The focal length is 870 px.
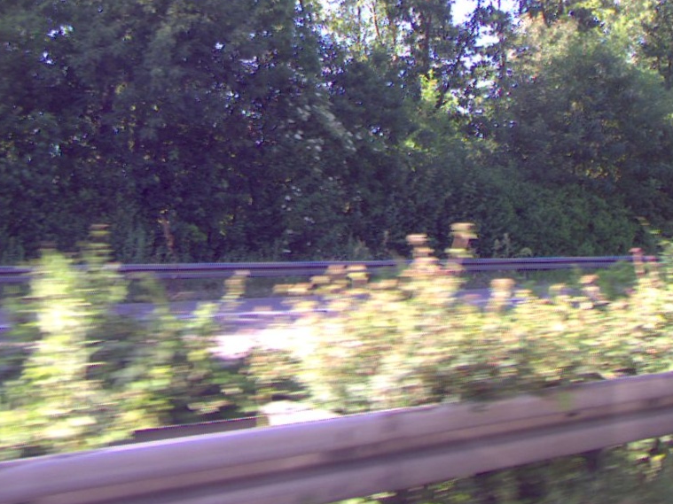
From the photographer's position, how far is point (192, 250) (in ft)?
73.3

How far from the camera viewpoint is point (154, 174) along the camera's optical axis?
21.3 m

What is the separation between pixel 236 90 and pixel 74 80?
4191 millimetres

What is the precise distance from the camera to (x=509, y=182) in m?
30.5

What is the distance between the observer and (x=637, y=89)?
3415cm

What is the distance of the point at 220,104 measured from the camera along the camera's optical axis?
2258 centimetres

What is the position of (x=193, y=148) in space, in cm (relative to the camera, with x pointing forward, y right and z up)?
(2556, -422, 295)

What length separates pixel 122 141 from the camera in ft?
69.4

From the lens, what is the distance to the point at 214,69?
2171cm

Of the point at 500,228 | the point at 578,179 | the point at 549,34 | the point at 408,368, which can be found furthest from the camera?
the point at 549,34

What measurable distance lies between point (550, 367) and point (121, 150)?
58.8ft

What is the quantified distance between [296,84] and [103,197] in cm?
696

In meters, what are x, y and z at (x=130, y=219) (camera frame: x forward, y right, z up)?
(21.08, -5.06, 0.77)

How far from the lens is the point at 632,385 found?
4449 millimetres

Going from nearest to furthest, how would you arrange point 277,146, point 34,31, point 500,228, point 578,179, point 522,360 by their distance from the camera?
point 522,360 → point 34,31 → point 277,146 → point 500,228 → point 578,179

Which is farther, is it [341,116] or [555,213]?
[555,213]

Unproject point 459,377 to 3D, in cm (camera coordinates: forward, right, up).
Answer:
(372, 47, -48)

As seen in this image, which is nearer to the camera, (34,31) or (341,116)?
(34,31)

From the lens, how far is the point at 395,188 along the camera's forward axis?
26689 millimetres

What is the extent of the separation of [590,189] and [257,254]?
16.7m

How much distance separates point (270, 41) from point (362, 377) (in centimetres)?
2307

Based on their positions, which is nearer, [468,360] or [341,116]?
[468,360]

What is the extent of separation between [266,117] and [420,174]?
5986mm
